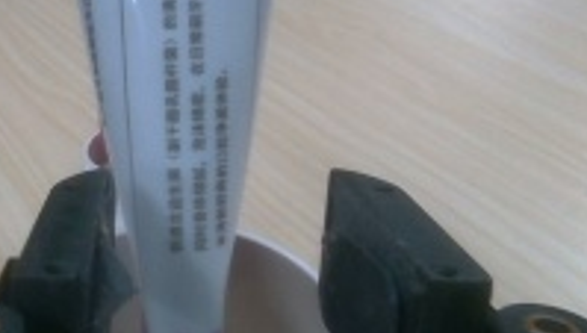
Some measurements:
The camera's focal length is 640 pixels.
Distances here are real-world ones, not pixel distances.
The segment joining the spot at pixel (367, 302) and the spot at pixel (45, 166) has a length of 10in.
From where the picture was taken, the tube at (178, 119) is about 4in away.
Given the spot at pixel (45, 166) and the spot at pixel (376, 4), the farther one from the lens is the spot at pixel (376, 4).
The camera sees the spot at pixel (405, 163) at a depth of 13in.
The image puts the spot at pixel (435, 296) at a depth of 3in.
